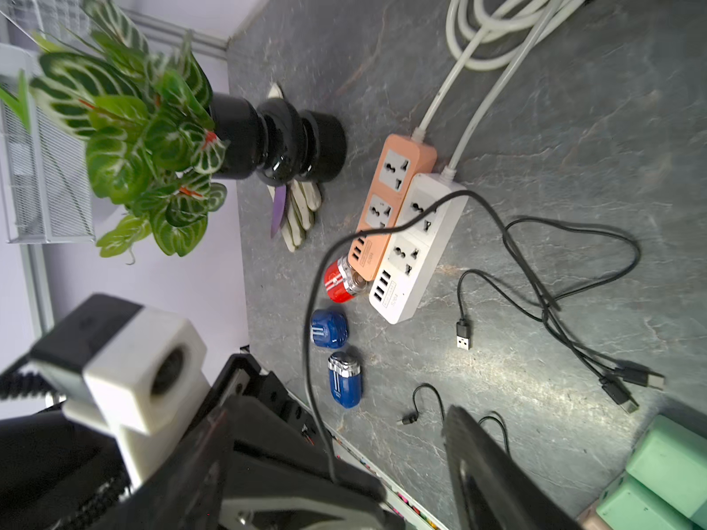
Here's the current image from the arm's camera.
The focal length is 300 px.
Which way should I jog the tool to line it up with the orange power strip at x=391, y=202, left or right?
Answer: Right, no doubt.
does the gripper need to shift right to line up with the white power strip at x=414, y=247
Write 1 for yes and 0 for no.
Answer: 1
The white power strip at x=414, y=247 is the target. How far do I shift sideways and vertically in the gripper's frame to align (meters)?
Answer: Go 0.080 m to the right and 0.041 m down.
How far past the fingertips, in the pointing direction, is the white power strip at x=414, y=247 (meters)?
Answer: It's 0.218 m.
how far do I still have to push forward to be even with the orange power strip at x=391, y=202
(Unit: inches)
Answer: About 10.0 in, forward only.
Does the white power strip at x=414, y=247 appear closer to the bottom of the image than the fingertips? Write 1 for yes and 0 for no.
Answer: 0.
